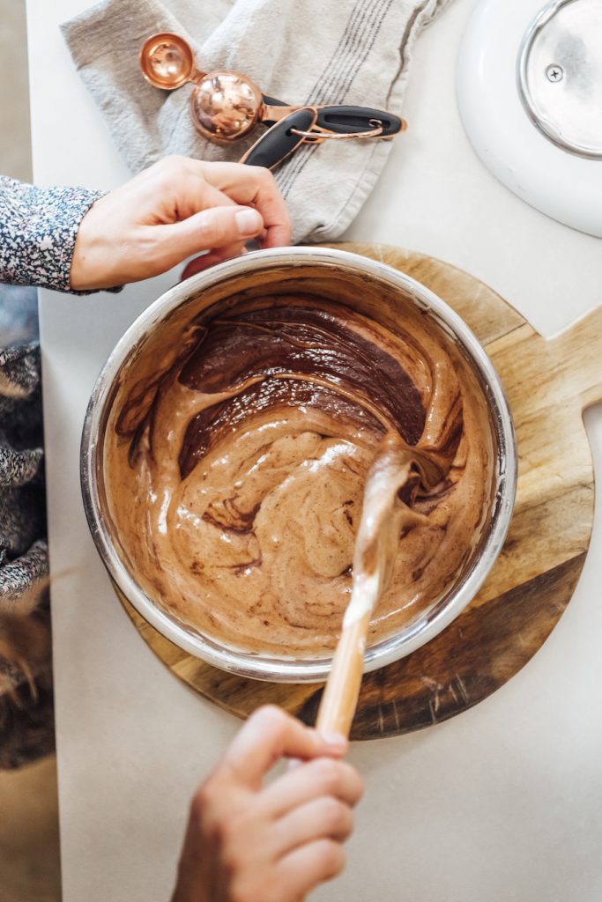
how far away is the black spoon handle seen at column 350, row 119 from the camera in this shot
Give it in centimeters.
approx. 67.7 centimeters
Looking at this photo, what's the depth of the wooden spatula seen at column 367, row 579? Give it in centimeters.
approx. 56.3 centimeters
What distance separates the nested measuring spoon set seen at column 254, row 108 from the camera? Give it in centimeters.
approx. 66.9 centimeters
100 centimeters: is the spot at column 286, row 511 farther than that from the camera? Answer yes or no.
no
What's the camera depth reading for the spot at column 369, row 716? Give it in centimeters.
approx. 66.5 centimeters
